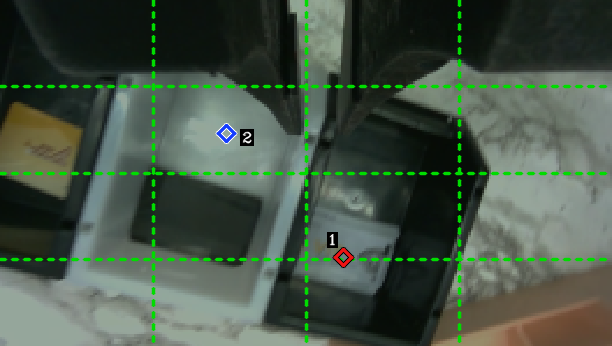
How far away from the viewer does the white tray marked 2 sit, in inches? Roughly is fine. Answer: 11 in
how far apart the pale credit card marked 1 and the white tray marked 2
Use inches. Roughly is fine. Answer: 6 in
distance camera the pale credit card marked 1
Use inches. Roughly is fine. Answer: 11 in
